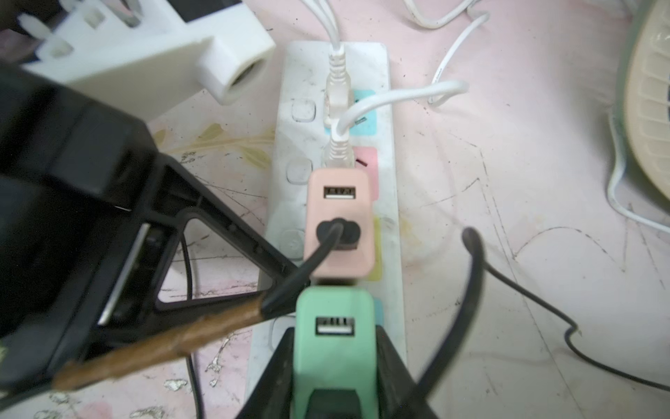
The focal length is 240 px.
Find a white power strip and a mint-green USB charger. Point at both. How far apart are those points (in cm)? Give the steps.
White power strip: pixel (301, 137), depth ≈ 15.8 cm
Mint-green USB charger: pixel (336, 342), depth ≈ 7.6 cm
Difference across the image ≈ 8.7 cm
Depth difference = 15.8 − 7.6 = 8.2 cm
Distance = √(difference across the image² + depth difference²) = √(8.7² + 8.2²) = 12.0 cm
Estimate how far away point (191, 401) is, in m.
0.133
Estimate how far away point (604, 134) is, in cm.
18.8
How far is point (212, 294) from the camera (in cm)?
15.0
